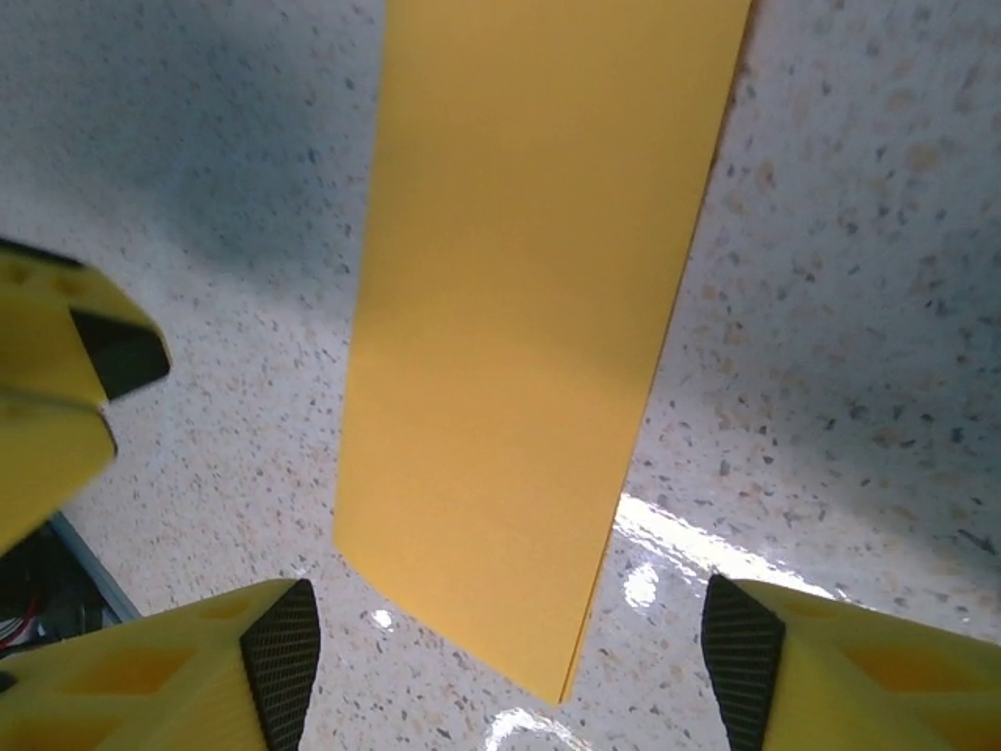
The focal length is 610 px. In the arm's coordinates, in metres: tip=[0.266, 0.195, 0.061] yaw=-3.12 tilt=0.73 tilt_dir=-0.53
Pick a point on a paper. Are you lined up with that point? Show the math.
Paper: at (551, 125)
Going straight down, the gripper lands at: (656, 518)
Offset right in the picture ≈ -0.025 m
Offset up in the picture ≈ 0.088 m
Picture right, in the arm's axes = (cos(yaw), sin(yaw)) = (cos(-3.12), sin(-3.12)) = (-1.000, -0.022)
Picture up, in the arm's axes = (-sin(yaw), cos(yaw)) = (0.022, -1.000)
Move = offset right · picture right + offset up · picture up = -0.025 · (-1.000, -0.022) + 0.088 · (0.022, -1.000) = (0.027, -0.087) m
Goal = tip + move = (0.266, 0.195) + (0.027, -0.087) = (0.293, 0.108) m
Length of the move = √(0.027² + (-0.087)²) = 0.091 m
Lined up (within 0.02 m)? 0.091 ≥ 0.02, so no
